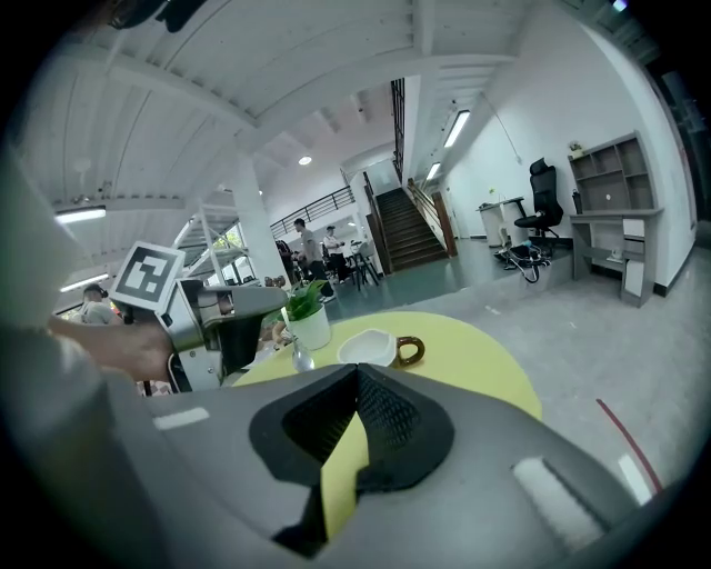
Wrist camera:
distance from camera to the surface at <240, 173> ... 1.48 metres
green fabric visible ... False
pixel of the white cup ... <371, 349>
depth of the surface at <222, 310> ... 0.14 metres
